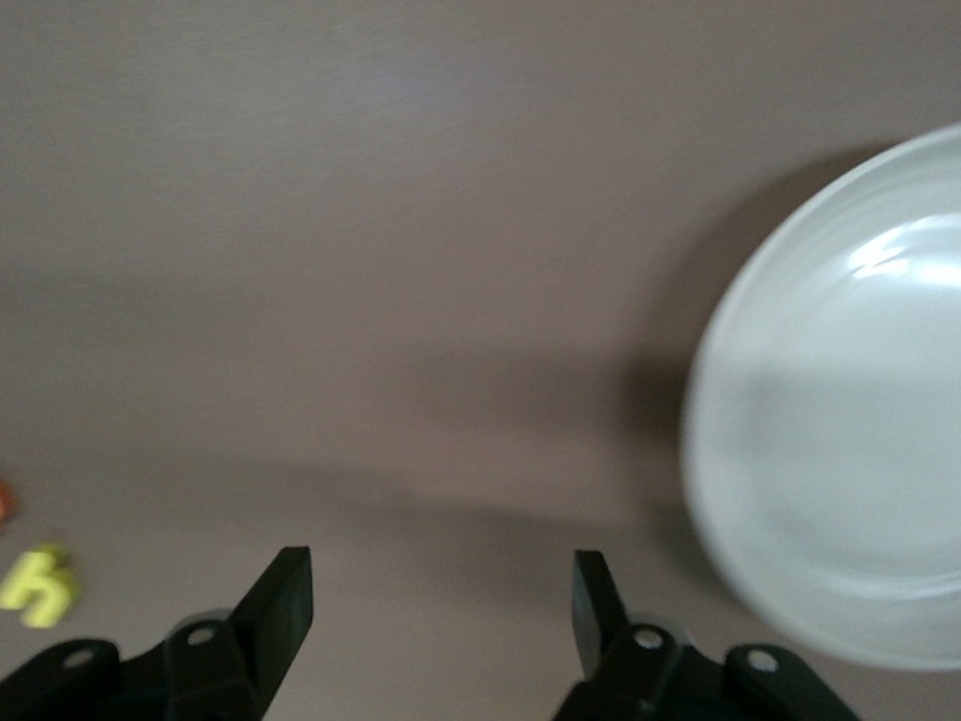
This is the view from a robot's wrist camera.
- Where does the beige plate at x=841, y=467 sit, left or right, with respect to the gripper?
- right
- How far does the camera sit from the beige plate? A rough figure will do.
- 0.23 m
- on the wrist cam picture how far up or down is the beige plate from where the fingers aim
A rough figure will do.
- 0.01 m up
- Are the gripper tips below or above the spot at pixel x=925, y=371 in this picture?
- below
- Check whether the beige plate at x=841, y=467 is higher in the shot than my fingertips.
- yes
